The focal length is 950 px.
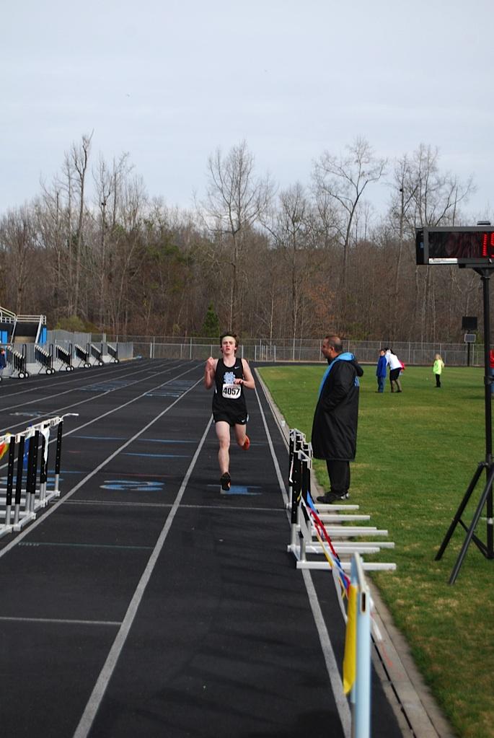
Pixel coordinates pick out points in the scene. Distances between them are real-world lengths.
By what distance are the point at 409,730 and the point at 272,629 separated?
1.79 metres

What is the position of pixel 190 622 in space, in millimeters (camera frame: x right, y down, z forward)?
(-392, 1740, 6543)

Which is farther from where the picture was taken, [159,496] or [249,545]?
[159,496]

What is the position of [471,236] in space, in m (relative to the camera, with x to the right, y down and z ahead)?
(1.93, -1.14, 8.20)

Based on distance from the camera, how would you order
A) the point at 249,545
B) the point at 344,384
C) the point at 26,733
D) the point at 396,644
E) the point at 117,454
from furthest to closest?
the point at 117,454
the point at 344,384
the point at 249,545
the point at 396,644
the point at 26,733

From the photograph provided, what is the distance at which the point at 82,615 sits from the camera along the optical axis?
6598mm

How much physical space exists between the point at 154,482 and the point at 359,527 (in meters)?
4.08

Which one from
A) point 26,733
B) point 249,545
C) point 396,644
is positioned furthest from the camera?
point 249,545

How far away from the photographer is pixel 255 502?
37.5 feet

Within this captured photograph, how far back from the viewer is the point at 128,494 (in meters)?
11.8

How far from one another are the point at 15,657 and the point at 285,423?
55.6 ft

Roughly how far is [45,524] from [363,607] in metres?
6.40

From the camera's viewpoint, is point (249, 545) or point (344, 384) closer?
point (249, 545)

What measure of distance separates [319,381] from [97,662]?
4063 cm

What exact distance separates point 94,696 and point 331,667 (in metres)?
1.44

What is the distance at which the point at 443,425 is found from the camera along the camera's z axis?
2316 centimetres

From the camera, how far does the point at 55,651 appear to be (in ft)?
19.2

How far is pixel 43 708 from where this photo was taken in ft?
16.2

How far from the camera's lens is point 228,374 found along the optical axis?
38.3ft

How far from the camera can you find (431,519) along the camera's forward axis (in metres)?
10.5

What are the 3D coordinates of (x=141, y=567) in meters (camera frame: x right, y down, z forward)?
(-0.89, 1.68, 8.05)

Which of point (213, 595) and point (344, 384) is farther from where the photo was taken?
point (344, 384)

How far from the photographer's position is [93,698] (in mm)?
5078
